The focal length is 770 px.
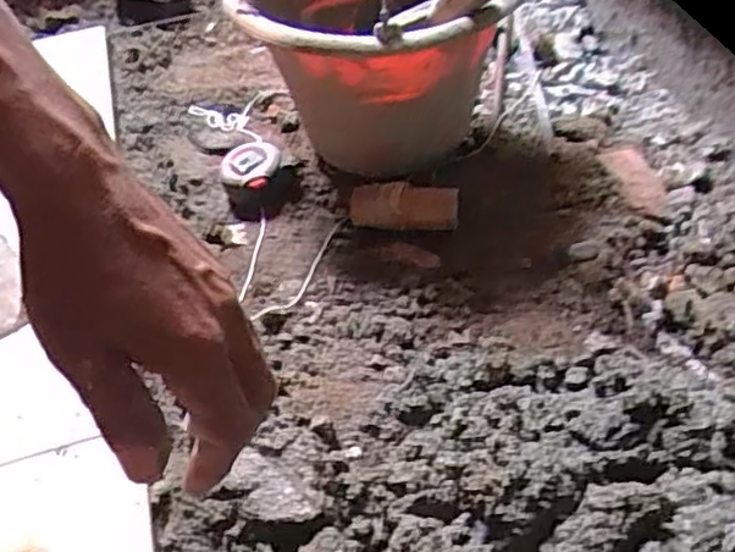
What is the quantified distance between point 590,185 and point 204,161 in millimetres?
366

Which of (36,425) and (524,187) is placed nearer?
(36,425)

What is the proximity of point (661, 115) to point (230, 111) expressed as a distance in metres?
0.42

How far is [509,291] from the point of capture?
582mm

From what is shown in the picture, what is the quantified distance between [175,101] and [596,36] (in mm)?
444

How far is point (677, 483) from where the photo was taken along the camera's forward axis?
36.8cm

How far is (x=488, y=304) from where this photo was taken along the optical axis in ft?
1.90

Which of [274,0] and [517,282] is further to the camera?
[274,0]

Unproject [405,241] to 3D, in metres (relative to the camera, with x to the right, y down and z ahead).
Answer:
(0.032, -0.029, 0.637)

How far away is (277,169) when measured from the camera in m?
0.69

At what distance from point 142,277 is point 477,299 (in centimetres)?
32.8

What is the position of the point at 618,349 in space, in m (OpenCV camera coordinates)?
(0.175, 0.052, 0.534)

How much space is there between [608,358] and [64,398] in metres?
0.37

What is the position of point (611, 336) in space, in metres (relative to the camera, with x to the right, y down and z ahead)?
(0.174, 0.043, 0.548)

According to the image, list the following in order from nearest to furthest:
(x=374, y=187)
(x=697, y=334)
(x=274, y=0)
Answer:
1. (x=697, y=334)
2. (x=374, y=187)
3. (x=274, y=0)

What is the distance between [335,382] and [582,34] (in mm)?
469

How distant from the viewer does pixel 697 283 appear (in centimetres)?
58.1

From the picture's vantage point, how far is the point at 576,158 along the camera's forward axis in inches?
26.26

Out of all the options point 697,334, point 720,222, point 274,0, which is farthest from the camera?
point 274,0

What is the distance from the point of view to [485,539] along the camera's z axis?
1.292ft

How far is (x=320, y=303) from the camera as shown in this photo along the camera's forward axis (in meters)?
0.60

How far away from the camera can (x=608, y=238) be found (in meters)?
0.60

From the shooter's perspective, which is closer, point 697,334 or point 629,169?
point 697,334
